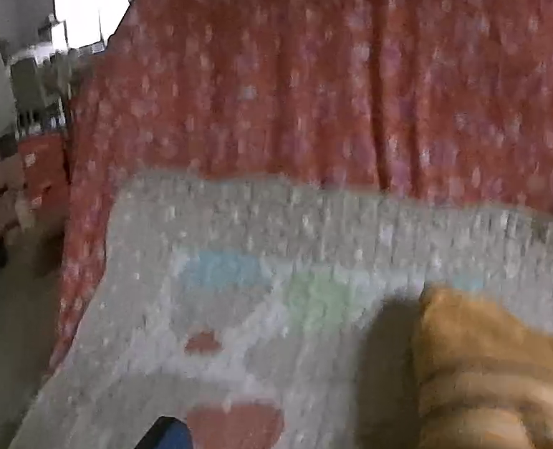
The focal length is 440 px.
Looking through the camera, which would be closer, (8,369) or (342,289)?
(342,289)

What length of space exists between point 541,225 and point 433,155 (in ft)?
0.521

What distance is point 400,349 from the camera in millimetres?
433

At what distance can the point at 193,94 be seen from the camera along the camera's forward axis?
58.1 centimetres

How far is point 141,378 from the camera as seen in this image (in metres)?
0.443

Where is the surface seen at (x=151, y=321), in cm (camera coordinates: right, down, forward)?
(-15.9, 11.4, 52.4)

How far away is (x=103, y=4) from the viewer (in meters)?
4.526

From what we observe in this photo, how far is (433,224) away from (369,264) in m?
0.091

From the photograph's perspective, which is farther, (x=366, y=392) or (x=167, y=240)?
(x=167, y=240)

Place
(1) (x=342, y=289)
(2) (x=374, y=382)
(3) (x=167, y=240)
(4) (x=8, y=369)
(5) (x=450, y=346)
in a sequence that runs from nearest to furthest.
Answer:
(5) (x=450, y=346) → (2) (x=374, y=382) → (1) (x=342, y=289) → (3) (x=167, y=240) → (4) (x=8, y=369)

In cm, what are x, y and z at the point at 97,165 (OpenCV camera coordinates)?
(-25.6, -8.9, 58.2)

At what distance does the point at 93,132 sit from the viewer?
0.578 m

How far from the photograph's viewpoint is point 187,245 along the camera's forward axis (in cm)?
57.4

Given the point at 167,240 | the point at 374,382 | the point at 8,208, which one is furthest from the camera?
the point at 8,208

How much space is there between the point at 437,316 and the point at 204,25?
1.595 feet

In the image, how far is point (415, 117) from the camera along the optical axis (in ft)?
1.635

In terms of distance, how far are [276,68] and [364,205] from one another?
0.701ft

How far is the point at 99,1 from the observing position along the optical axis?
4519 mm

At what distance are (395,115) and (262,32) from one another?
0.212m

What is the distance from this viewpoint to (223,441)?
0.355 meters

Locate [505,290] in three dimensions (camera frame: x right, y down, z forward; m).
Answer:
(0.271, 0.075, 0.468)

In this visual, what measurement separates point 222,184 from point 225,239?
72 mm
